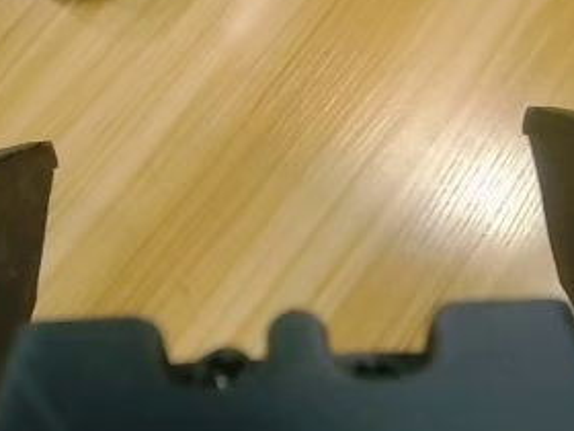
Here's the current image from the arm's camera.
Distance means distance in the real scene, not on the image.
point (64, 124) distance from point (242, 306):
140 mm.
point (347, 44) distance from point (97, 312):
196 mm.
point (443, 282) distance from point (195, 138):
149 mm.
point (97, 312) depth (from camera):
309 mm.
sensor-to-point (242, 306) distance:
307 mm.
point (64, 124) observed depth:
330 mm.
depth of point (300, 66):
334 mm.
